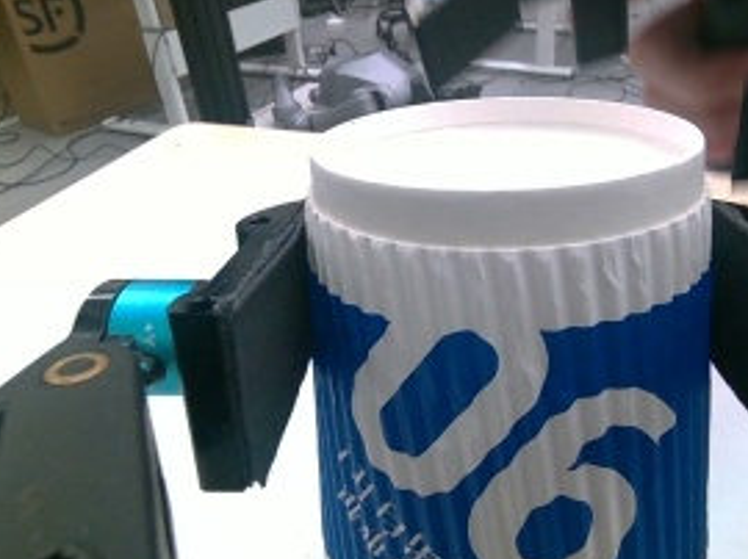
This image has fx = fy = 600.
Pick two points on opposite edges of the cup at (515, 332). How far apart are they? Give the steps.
Actual size ≈ 5.4 cm
Endpoints: (317, 332), (707, 332)
Size in the image = 707 − 317 = 390 px
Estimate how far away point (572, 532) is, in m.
0.078
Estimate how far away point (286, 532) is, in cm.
24.0
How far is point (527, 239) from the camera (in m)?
0.070
